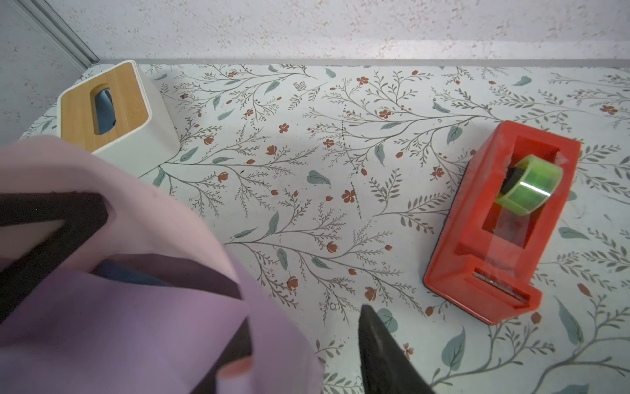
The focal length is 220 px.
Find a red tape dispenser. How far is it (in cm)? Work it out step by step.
Pixel: (513, 193)
Edge pixels: (474, 315), (531, 127)
Size in the image = sqrt((531 - 474)**2 + (315 - 127)**2) = 196 px
Real size ~ 16.0 cm
Distance from the camera = focal length * real size / size in the image = 220 * 16.0 / 196 = 18.0 cm
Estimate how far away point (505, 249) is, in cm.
16.0
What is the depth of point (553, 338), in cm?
18.1
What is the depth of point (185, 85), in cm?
41.3
